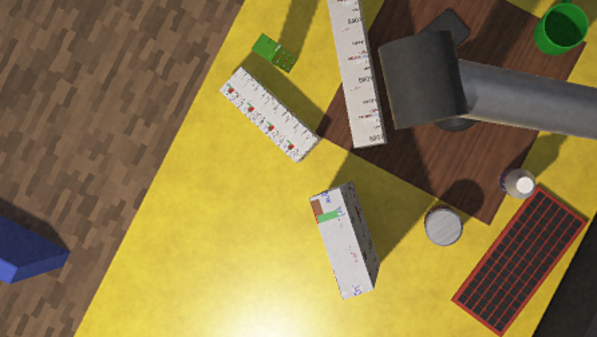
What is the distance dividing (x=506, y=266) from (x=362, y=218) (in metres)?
0.32

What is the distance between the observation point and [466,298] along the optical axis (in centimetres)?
144.2

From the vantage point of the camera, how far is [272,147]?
151.5cm

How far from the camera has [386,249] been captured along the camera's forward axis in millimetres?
1483

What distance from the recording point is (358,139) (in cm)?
129.5

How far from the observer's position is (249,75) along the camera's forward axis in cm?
144.6

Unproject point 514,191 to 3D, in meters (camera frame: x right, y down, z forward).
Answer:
(0.409, 0.045, 1.307)

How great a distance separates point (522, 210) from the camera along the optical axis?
142.2 centimetres

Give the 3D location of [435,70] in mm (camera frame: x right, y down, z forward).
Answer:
(148, -107, 755)

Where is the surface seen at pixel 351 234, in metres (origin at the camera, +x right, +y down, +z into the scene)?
(0.091, 0.114, 1.216)

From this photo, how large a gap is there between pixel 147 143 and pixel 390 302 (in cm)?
106.7

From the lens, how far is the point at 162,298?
1.56 m

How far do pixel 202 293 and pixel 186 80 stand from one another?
875mm

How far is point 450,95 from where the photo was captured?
0.76 metres

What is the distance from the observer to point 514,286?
1.43 meters
